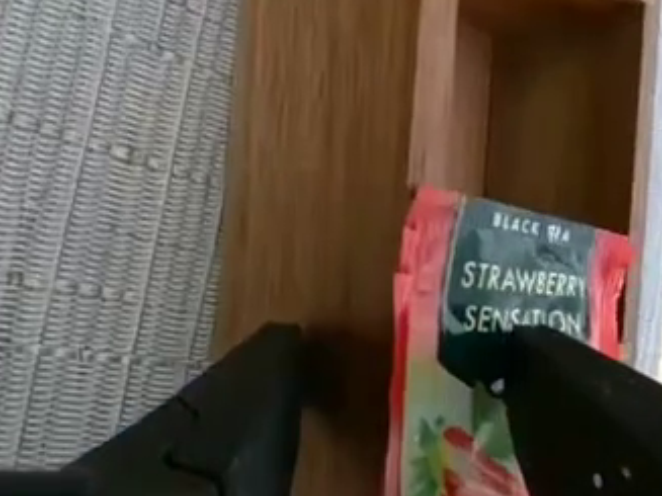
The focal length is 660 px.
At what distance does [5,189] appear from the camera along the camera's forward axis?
0.102 m

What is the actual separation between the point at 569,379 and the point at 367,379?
2.8 cm

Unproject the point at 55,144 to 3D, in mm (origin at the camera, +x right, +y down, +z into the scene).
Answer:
(-45, -17, 106)

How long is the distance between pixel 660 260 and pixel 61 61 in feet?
0.793

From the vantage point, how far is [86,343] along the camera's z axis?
11.2cm

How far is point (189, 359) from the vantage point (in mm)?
125

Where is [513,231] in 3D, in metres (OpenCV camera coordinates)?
(0.028, -0.003, 0.101)

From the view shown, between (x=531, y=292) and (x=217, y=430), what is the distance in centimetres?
5.8

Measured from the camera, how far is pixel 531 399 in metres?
0.091

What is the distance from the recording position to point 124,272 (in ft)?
0.379

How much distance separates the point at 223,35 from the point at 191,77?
1.1cm

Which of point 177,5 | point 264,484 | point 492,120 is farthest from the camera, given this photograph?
point 492,120

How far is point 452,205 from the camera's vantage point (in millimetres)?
94

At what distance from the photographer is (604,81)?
0.141 m

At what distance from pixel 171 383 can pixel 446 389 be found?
0.181ft

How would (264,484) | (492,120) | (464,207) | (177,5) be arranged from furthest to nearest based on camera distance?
(492,120)
(177,5)
(464,207)
(264,484)

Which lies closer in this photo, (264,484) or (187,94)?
(264,484)

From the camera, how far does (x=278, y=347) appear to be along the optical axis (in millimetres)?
90

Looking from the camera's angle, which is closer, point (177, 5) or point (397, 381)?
point (397, 381)

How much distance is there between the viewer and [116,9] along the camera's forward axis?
11.0cm

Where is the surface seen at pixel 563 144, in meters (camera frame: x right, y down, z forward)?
(0.053, -0.024, 0.148)

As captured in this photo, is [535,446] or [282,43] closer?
[535,446]
